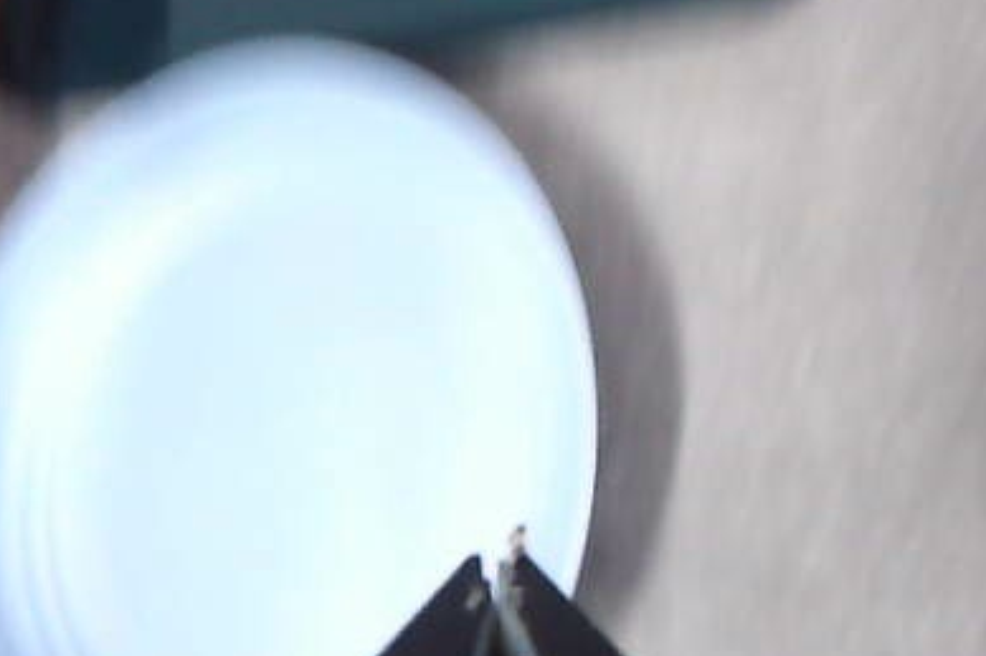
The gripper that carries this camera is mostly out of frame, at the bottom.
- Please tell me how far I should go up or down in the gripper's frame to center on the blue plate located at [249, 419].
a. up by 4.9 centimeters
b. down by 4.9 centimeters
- b
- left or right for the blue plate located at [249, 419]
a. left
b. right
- a
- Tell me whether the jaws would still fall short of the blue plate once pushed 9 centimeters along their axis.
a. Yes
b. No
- a
